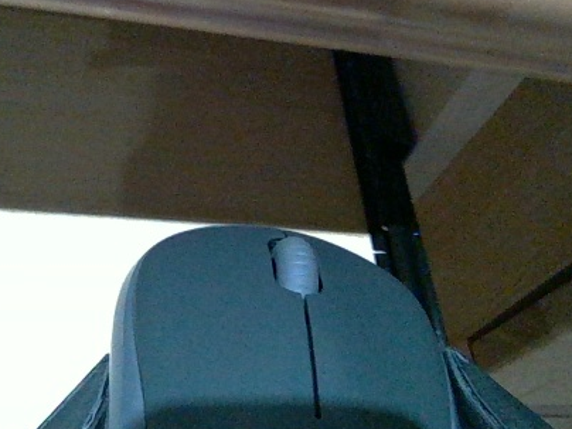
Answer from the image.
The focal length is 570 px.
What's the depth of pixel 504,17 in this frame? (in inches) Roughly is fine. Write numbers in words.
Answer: Four inches.
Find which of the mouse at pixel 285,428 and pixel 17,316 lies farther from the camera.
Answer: Pixel 17,316.
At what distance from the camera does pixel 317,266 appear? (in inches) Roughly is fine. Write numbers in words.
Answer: Four inches.
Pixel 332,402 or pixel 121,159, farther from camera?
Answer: Pixel 121,159.
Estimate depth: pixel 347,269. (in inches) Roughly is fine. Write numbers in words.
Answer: Four inches.
